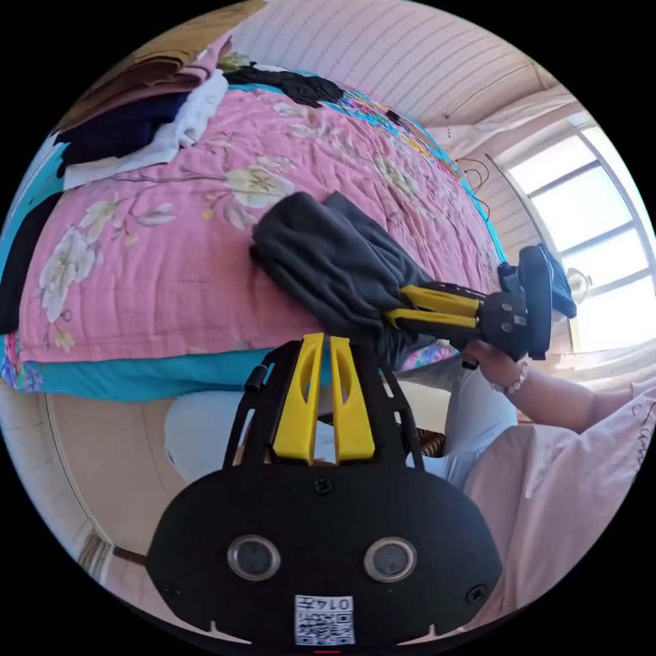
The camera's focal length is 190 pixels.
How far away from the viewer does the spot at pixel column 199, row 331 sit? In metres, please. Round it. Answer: 0.17
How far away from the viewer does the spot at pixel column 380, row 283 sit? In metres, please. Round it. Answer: 0.23
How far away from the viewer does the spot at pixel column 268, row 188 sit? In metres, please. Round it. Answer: 0.22
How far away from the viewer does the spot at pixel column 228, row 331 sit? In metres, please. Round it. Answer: 0.19
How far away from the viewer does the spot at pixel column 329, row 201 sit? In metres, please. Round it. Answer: 0.25
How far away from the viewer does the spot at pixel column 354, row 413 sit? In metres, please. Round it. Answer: 0.07
